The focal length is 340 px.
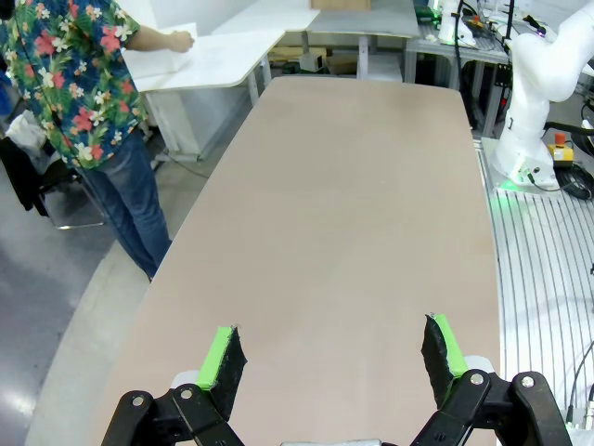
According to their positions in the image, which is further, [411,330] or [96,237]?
[96,237]

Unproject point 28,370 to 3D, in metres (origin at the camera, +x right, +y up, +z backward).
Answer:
(-1.556, -0.810, -1.358)

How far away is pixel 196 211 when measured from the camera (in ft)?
2.233

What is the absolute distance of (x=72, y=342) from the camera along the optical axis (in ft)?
4.848

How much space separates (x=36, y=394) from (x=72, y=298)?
63.1 centimetres

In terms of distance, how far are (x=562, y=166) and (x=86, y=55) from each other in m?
1.481

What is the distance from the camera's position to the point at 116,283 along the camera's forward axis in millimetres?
1706

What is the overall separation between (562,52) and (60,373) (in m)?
2.359

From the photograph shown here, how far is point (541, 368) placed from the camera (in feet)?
1.672

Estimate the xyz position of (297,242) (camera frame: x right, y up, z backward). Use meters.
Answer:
(-0.002, -0.024, -0.602)

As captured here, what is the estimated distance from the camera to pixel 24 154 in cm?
157.8

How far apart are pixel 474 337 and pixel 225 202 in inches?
20.98

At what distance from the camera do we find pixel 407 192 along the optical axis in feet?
2.143

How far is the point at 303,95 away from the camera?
94.8 cm

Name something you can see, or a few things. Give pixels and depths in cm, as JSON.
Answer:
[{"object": "basket", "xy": [153, 63], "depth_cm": 123.6}]

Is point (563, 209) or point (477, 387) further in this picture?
point (563, 209)

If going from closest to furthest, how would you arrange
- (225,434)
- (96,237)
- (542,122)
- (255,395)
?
(225,434) → (255,395) → (542,122) → (96,237)

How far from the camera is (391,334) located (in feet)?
1.551
